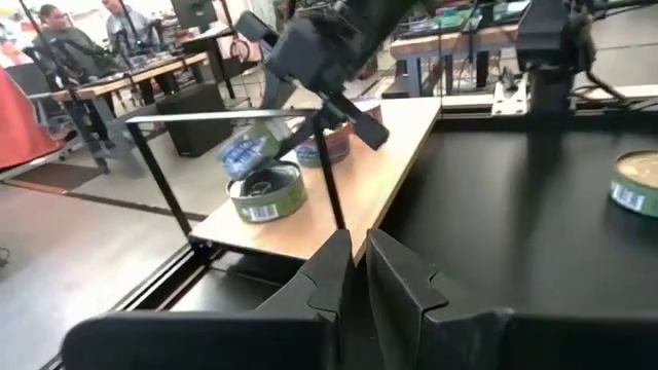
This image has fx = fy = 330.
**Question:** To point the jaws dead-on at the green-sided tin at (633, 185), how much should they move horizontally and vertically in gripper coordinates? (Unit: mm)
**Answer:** Go 279 mm right and 50 mm down.

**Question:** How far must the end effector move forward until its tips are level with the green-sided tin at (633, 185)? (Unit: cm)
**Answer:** About 20.2 cm, forward only.

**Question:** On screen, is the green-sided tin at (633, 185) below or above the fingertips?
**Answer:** In the picture, the green-sided tin at (633, 185) is above the fingertips.

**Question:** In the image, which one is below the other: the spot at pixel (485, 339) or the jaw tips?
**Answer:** In the image, the spot at pixel (485, 339) is below the jaw tips.

